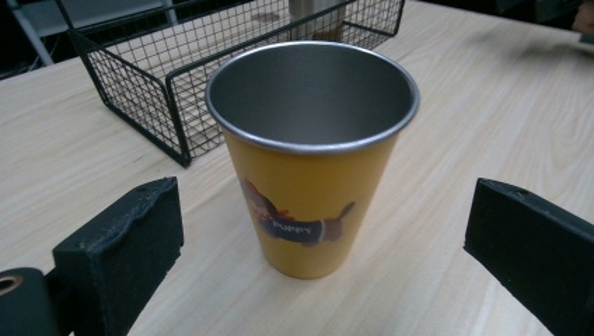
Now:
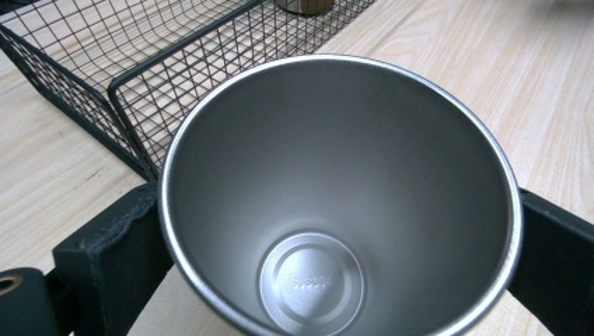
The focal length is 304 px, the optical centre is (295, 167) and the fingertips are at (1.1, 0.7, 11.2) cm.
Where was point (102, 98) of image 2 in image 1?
[160, 82]
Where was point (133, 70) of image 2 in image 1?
[191, 64]
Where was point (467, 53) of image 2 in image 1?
[449, 85]
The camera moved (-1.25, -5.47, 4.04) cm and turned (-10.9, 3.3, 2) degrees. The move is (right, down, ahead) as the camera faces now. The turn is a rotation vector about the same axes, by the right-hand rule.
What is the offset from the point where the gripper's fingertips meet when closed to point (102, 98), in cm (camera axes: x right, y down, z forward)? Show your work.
Match in image 1: (160, 82)
Lens distortion: small
Without the rotation = (160, 82) rotated by (10.9, -3.3, -2) degrees = (123, 17)
Parallax in y = 17 - 98 = -81 px
Pixels from centre = 17 - 167 = -150 px
Depth = (focal length * move down - pixels from centre * move ahead) / parallax = (304 * (-5.47) - (-150) * 4.04) / (-81) = (-1662.88 - (-606)) / (-81) = -1056.88 / (-81) = 13.0 cm
Right of the camera = (x - centre x) * depth / focal length = (102 - 295) * 13.0 / 304 = -8.3 cm
Down from the camera = (y - centre y) * depth / focal length = (98 - 167) * 13.0 / 304 = -3.0 cm
From the fingertips = (right, down, depth) - fingertips = (-8.3, -3.0, 13.0) - (1.1, 0.7, 11.2) = (-9.4, -3.7, 1.8) cm
Is that point where the fingertips would close? no
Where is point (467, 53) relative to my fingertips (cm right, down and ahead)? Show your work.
Match in image 1: (449, 85)
Lens distortion: small
Without the rotation = (449, 85) rotated by (10.9, -3.3, -2) degrees = (434, 17)
Parallax in y = 17 - 53 = -36 px
Pixels from centre = 17 - 167 = -150 px
Depth = (focal length * move down - pixels from centre * move ahead) / parallax = (304 * (-5.47) - (-150) * 4.04) / (-36) = (-1662.88 - (-606)) / (-36) = -1056.88 / (-36) = 29.4 cm
Right of the camera ≈ 16.8 cm
Down from the camera ≈ -11.1 cm
From the fingertips = (right, down, depth) - fingertips = (16.8, -11.1, 29.4) - (1.1, 0.7, 11.2) = (15.7, -11.8, 18.2) cm
Is that point where the fingertips would close? no
